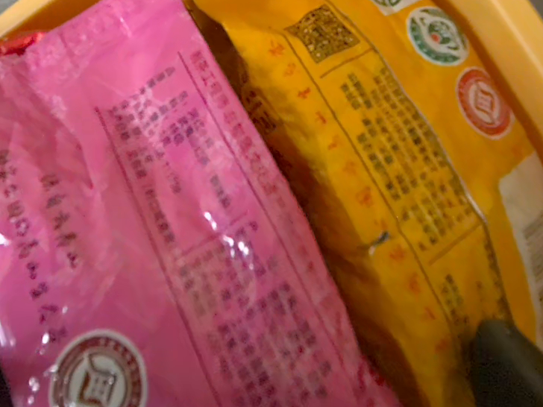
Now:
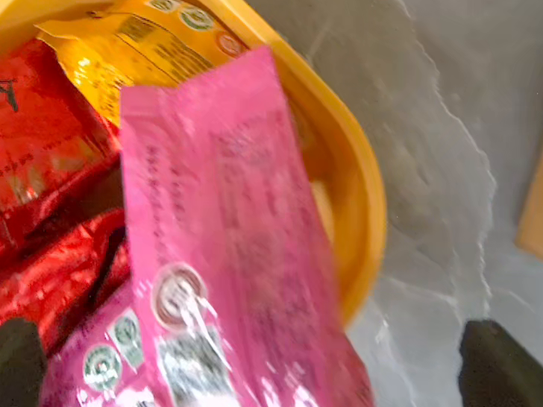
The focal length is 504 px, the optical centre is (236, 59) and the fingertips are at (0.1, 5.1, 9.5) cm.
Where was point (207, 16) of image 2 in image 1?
[458, 35]
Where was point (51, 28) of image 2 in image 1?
out of view
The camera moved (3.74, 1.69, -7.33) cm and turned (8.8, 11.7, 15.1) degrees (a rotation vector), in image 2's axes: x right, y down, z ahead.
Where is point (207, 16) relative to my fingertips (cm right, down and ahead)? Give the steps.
Match in image 1: (458, 35)
Lens distortion: small
With the camera's turn undone = (458, 35) rotated by (-8.8, -11.7, -15.1) degrees = (341, 71)
Parallax in x = 341 - 207 = 134 px
Pixels from centre = 341 - 236 = 105 px
Depth = (focal length * move right - pixels from centre * move ahead) / parallax = (504 * 3.74 - 105 * (-7.33)) / 134 = (1884.96 - (-769.65)) / 134 = 2654.61 / 134 = 19.8 cm
Right of the camera = (x - centre x) * depth / focal length = (207 - 236) * 19.8 / 504 = -1.1 cm
Down from the camera = (y - centre y) * depth / focal length = (16 - 59) * 19.8 / 504 = -1.7 cm
Offset = (right, down, depth) - fingertips = (-1.1, -1.7, 19.8) - (0.1, 5.1, 9.5) = (-1.2, -6.8, 10.3) cm
Between the fingers? no
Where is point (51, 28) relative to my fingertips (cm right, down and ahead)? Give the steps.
Match in image 1: out of view, so can't triangulate
Estimated depth ≈ 19.0 cm
Right of the camera = (x - centre x) * depth / focal length = (51 - 236) * 19.0 / 504 = -7.0 cm
Down from the camera = (y - centre y) * depth / focal length = (28 - 59) * 19.0 / 504 = -1.2 cm
Offset = (right, down, depth) - fingertips = (-7.0, -1.2, 19.0) - (0.1, 5.1, 9.5) = (-7.1, -6.3, 9.5) cm
Between the fingers? no
